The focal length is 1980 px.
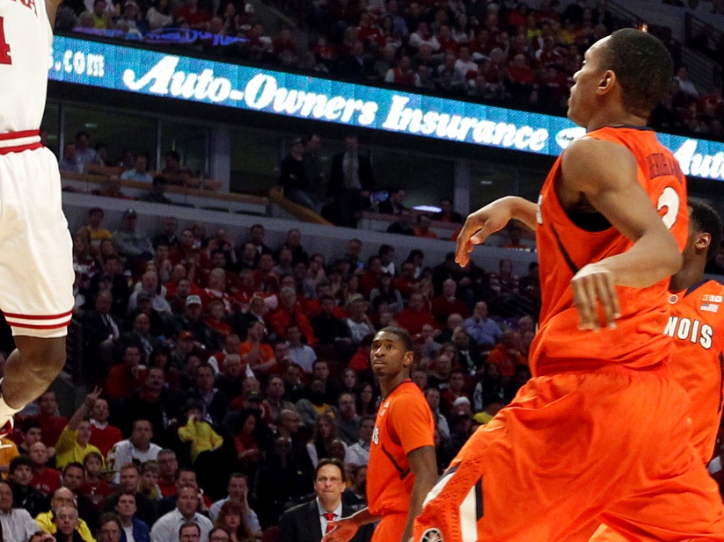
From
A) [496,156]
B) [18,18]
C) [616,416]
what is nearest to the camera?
[616,416]

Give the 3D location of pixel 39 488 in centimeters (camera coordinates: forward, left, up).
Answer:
(1612, 263, -177)

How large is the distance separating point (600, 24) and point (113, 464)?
19082 millimetres

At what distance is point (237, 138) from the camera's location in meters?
31.3

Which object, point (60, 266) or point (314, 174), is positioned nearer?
point (60, 266)

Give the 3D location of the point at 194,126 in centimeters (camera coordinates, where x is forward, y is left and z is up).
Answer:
(3057, 259, 225)

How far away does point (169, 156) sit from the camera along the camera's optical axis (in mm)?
30105

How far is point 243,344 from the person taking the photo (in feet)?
69.7

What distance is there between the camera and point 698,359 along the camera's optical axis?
8272mm

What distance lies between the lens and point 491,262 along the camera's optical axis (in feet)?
97.9

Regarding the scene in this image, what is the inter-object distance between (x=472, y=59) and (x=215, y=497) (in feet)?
48.4

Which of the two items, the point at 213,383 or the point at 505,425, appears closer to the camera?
the point at 505,425

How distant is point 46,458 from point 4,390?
344 inches

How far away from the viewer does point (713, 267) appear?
30.4m

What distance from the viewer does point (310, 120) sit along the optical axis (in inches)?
1154

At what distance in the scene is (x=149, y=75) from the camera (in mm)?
27357

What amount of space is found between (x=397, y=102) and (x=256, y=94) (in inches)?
95.2

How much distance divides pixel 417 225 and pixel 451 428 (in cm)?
829

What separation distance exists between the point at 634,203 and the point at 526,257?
25.0 metres

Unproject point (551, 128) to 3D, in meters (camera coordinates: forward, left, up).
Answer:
(31.21, -2.96, 2.24)

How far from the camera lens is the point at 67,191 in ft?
85.4

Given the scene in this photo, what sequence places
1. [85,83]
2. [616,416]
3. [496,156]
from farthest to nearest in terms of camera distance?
1. [496,156]
2. [85,83]
3. [616,416]

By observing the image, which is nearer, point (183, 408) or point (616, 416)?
point (616, 416)
